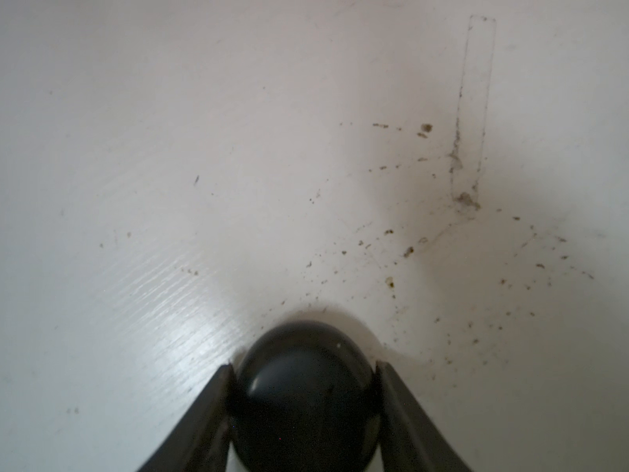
(1) How much is the distance from point <97, 291> to point <109, 43> (millimetres)? A rough figure will do.
Solution: 103 mm
(2) Say the depth of point <493, 325>. (in millimetres) A rough figure will do.
Solution: 103 mm
(3) Is it more than 40 mm from the camera to point <572, 210>? Return a boolean.
Solution: true
(4) How much distance separates the camera from point <327, 284> (millimetres)? A rough figure will do.
Solution: 102 mm
(5) Give me the depth of point <345, 296>. (in millimetres) A rough figure will do.
Solution: 102 mm
(6) How far off is point <97, 291> from whoever took this picture (millimetres)? A rough figure will do.
Solution: 98 mm
(7) the depth at point <109, 43> (millimetres)? A rough figure will do.
Solution: 113 mm
